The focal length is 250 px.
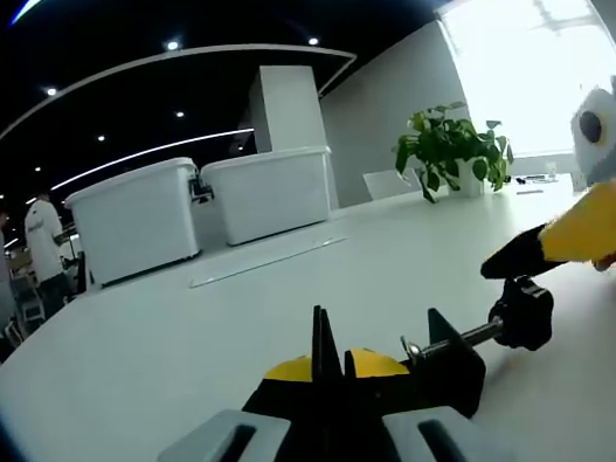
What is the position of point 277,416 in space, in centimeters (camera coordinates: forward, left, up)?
(5.6, 1.1, -5.3)

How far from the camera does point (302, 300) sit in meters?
0.25

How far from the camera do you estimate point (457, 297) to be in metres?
0.17

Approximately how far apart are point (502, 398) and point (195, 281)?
447mm

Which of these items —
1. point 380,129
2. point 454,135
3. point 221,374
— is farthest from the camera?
point 380,129

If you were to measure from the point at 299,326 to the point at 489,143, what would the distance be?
0.74 metres

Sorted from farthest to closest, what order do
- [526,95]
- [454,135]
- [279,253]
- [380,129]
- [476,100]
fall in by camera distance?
[380,129] > [476,100] > [526,95] > [454,135] > [279,253]

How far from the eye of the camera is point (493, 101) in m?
1.49

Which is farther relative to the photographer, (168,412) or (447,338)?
(168,412)

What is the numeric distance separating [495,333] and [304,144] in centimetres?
286.5

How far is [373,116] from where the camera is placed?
9.723 feet

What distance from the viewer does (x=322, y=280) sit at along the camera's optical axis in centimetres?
29.0

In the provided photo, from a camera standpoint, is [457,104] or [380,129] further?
[380,129]

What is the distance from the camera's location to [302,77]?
271.2 cm

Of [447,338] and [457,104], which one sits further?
[457,104]

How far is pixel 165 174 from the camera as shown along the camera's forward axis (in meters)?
0.57

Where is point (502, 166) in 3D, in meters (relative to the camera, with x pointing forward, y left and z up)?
(0.570, -0.593, 0.205)

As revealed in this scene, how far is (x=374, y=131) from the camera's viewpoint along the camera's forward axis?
302.7cm

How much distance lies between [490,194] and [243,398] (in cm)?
80.5

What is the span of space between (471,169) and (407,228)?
1.268 feet

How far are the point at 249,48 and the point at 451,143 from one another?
2659 millimetres

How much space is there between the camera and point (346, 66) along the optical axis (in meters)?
2.88

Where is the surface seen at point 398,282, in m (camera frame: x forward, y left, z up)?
(0.232, -0.090, -0.052)
